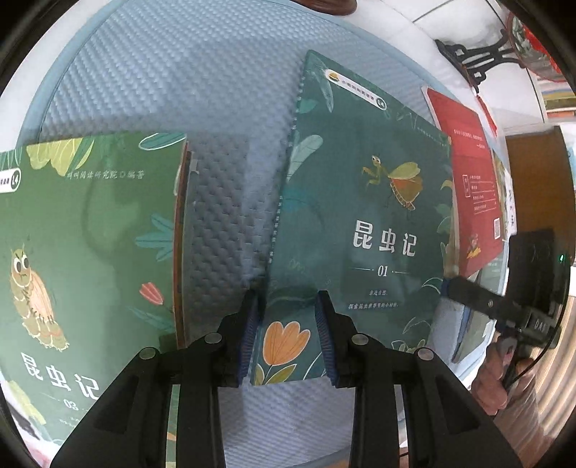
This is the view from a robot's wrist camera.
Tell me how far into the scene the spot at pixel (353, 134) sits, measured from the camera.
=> From the lens, the spot at pixel (353, 134) is about 12 cm away.
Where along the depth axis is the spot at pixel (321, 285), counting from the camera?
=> Relative to the camera, the spot at pixel (321, 285) sits at a depth of 12 cm.
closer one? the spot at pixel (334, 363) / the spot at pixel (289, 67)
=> Between the spot at pixel (289, 67) and the spot at pixel (334, 363), the nearer to the camera turns out to be the spot at pixel (334, 363).
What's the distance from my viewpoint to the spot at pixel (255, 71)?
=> The distance from the camera to the spot at pixel (255, 71) comes out to 10 cm.
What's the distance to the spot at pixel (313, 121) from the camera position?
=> Along the camera's viewing axis, the spot at pixel (313, 121) is 11 cm out.
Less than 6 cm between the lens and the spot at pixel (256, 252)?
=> no
